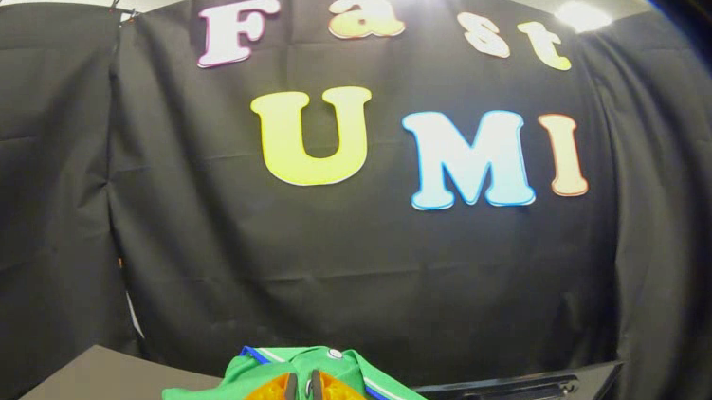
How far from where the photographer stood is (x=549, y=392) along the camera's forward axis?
0.864 ft

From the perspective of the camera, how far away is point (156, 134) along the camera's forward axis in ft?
2.46

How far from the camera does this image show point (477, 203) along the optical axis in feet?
2.75

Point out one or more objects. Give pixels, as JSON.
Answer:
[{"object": "green garment", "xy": [302, 372]}]

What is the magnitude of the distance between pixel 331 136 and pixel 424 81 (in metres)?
0.35

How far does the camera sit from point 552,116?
85.5cm

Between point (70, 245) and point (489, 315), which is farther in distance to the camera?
point (489, 315)

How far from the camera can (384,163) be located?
0.86 metres

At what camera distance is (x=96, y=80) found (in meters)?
0.64

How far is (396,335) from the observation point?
32.99 inches

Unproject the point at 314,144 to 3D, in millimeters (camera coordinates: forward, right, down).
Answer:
(853, -111, -180)

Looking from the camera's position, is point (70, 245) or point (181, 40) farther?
point (181, 40)

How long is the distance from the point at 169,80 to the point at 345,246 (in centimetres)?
79.3

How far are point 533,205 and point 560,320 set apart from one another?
506mm

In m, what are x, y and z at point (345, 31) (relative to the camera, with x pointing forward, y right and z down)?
(0.864, -0.008, -0.629)

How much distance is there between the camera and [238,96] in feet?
2.68

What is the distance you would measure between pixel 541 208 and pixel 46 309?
4.685 ft
